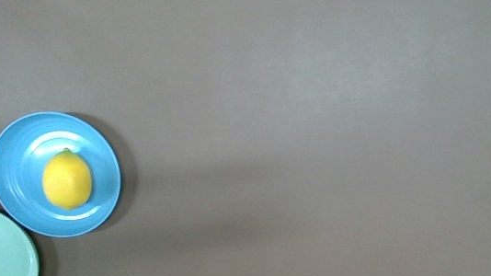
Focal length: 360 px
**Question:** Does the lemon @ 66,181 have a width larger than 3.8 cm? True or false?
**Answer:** true

